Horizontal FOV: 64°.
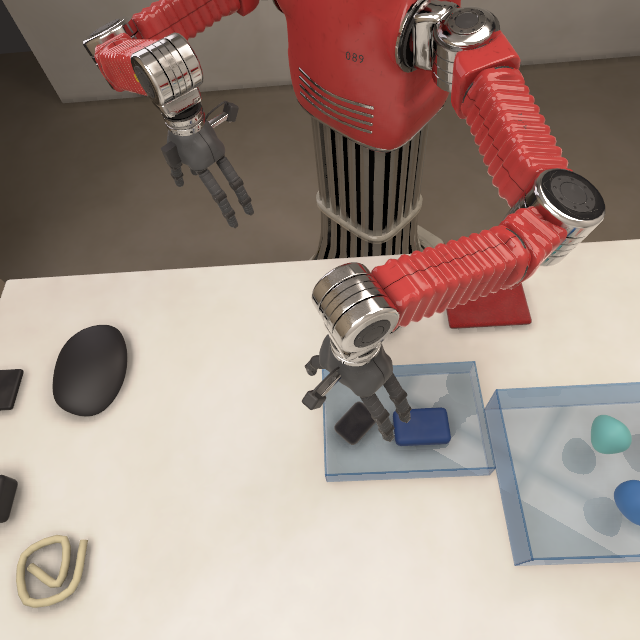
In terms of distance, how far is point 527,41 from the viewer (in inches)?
96.19

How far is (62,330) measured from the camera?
100.6 centimetres

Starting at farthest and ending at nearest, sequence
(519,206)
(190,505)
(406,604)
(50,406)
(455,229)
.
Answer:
(455,229)
(50,406)
(190,505)
(406,604)
(519,206)

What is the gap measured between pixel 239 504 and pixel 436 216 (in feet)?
5.252

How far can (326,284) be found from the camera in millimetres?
521

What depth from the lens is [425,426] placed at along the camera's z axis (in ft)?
2.718

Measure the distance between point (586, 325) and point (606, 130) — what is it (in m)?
1.790

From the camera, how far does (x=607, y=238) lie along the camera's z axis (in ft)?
6.523

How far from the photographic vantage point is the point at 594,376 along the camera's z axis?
2.879 feet

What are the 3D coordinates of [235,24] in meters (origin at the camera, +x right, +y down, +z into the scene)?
(-0.388, -1.356, 2.340)

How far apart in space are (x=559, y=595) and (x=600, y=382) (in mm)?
350

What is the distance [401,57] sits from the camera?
87.4 centimetres

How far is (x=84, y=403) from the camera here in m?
0.898

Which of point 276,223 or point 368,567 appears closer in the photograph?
point 368,567

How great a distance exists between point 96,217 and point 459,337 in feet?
6.134

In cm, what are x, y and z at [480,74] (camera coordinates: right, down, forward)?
(23.8, -36.5, 75.7)

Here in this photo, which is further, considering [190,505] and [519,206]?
[190,505]

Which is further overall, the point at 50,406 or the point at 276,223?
the point at 276,223

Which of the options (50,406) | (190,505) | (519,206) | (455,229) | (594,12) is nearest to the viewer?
(519,206)

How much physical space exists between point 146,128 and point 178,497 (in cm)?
218.9

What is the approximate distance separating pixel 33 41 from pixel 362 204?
6.854ft

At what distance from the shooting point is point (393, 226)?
136.4cm

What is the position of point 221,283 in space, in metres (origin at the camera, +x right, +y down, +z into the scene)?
(-0.200, -0.074, 1.034)
